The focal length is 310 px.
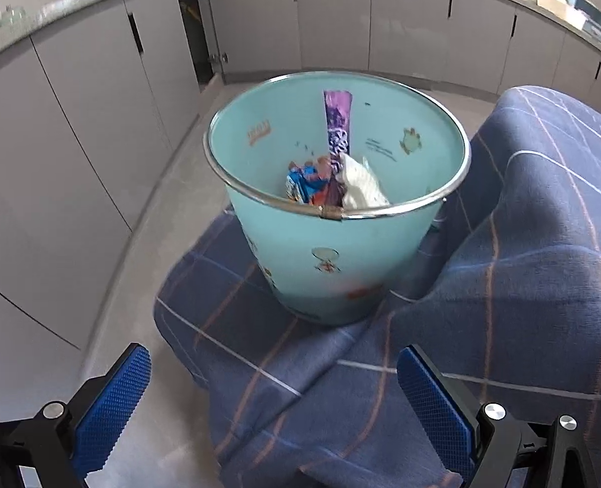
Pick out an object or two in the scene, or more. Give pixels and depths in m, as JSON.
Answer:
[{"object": "crumpled white tissue", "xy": [365, 185], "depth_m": 0.270}, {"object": "blue wrapper", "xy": [301, 180], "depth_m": 0.322}, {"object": "long purple wrapper", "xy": [336, 123], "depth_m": 0.302}]

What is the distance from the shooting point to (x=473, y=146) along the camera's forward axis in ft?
0.967

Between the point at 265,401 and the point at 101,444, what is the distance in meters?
0.286

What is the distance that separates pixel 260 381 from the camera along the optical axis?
0.326 meters

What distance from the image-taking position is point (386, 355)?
9.42 inches

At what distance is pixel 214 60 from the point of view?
1.515m

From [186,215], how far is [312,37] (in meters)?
1.216

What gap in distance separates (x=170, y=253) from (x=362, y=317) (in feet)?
2.270

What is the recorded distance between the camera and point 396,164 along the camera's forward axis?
34.2cm

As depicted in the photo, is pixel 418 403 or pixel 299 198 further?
pixel 299 198

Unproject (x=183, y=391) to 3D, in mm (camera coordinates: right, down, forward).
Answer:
(-269, 346, 626)

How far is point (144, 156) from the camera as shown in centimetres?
89.0

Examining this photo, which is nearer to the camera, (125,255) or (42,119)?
(42,119)

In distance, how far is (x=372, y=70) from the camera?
1.547m

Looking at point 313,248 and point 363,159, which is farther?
point 363,159

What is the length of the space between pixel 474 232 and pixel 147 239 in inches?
36.65

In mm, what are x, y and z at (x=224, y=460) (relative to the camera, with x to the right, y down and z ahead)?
(-85, 257, 291)

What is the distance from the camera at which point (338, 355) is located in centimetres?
34.3
